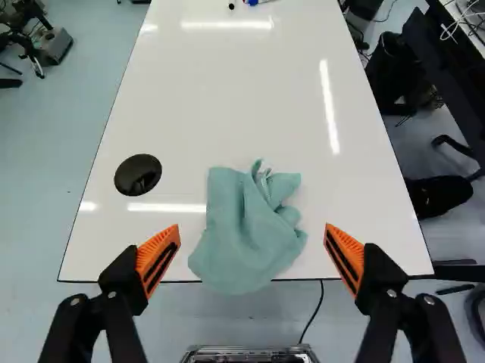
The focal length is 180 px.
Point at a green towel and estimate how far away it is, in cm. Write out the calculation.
Location: (250, 231)
Edge pixels: (236, 294), (265, 169)
Span in pixels = sqrt((265 - 236)**2 + (294 - 169)**2) = 128 px
Actual span ~ 19.1 cm
Depth = focal length * actual span / span in pixels = 180 * 19.1 / 128 = 26.9 cm
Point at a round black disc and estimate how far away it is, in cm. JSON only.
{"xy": [137, 175], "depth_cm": 34.0}
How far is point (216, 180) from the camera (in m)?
0.300
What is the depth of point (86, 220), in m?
0.311
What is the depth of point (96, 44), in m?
1.722
